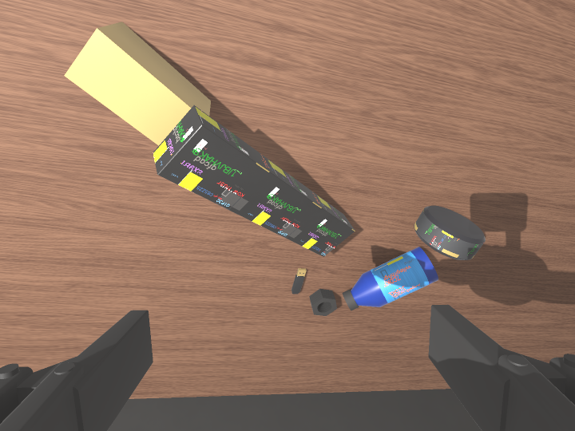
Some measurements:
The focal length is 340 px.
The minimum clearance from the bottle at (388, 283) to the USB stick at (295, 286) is 0.064 m.
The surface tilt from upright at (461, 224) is 0°.
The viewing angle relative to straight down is 34°.
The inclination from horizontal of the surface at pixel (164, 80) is 89°.
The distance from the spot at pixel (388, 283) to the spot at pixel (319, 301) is 0.109 m.
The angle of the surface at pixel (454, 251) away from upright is 69°.
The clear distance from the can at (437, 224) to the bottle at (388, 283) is 0.030 m.
